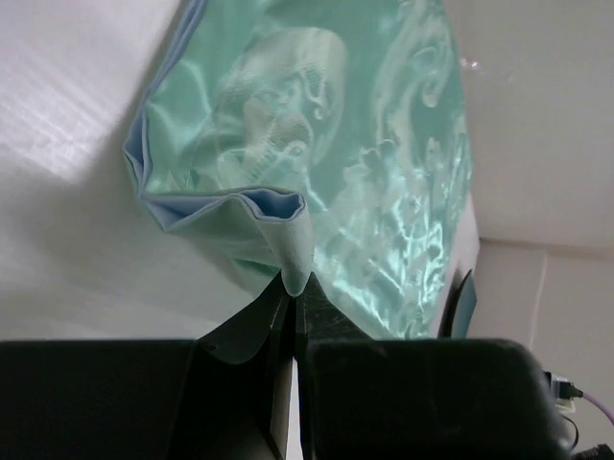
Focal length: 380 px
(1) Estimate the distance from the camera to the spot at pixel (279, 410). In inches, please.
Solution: Approx. 2.9 in.
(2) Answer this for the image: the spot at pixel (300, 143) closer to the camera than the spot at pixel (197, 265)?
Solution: No.
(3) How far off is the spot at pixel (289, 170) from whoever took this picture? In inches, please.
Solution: Approx. 8.2 in.
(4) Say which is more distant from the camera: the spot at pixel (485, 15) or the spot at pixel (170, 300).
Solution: The spot at pixel (485, 15).
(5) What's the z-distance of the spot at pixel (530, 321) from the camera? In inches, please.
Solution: Approx. 33.3 in.
